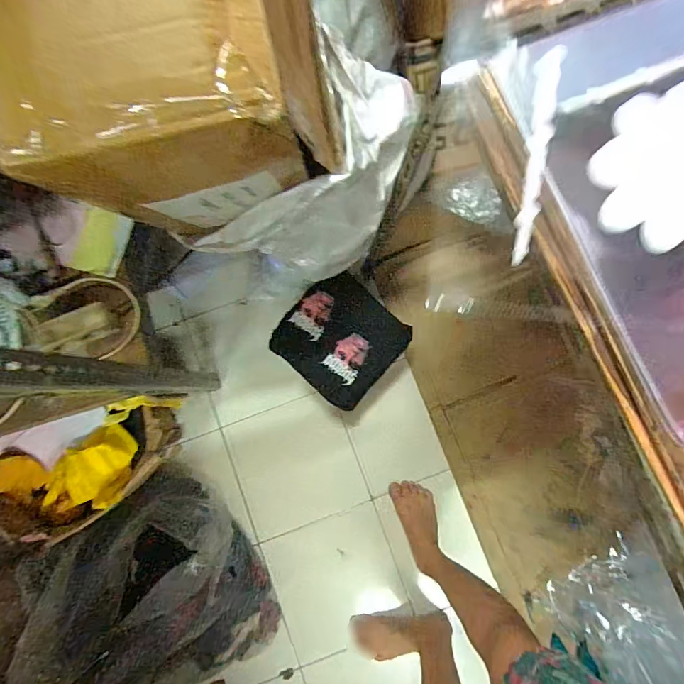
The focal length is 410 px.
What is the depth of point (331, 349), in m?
0.885
